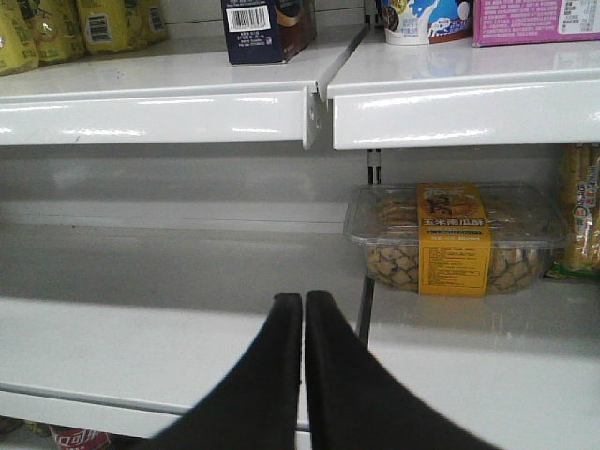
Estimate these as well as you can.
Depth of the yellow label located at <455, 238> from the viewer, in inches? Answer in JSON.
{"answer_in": 19.7}
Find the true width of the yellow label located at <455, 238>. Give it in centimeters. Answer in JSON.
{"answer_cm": 7.4}
